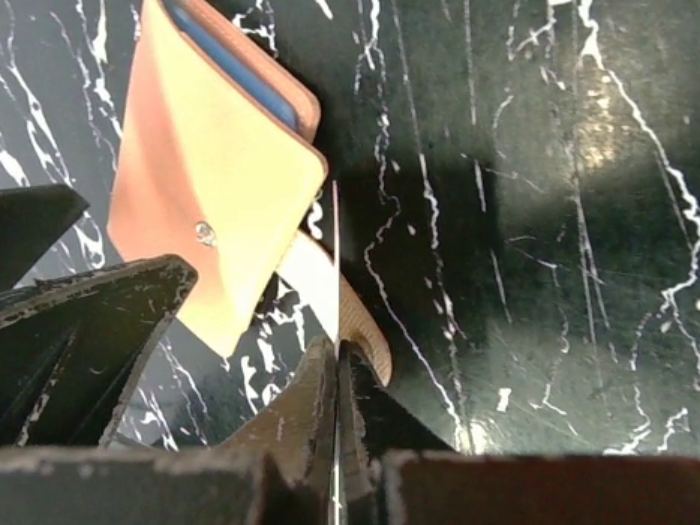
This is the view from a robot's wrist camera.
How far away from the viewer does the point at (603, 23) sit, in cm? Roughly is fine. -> Around 11 centimetres.
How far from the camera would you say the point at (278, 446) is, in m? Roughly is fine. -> Around 0.08 metres.
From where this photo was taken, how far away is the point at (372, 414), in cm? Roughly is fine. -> Around 9 centimetres.
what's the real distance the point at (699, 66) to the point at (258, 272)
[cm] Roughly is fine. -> Around 13 centimetres.
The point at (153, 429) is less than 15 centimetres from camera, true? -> Nope.
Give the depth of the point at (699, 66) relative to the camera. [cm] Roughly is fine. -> Around 10 centimetres.
